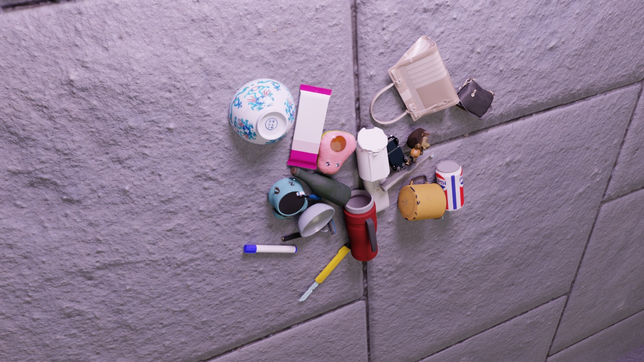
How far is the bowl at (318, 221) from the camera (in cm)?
116.0
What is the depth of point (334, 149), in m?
1.058
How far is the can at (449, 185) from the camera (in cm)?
128.6
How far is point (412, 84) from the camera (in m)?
1.054
